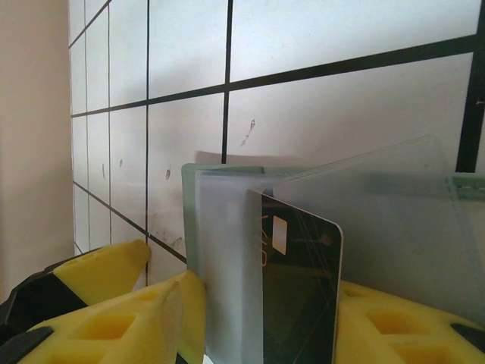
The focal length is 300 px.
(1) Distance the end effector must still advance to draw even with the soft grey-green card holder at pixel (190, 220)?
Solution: 6.4 cm
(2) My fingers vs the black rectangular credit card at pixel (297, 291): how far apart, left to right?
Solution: right: 1.5 cm
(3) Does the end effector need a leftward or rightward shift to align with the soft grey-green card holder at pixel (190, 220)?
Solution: left
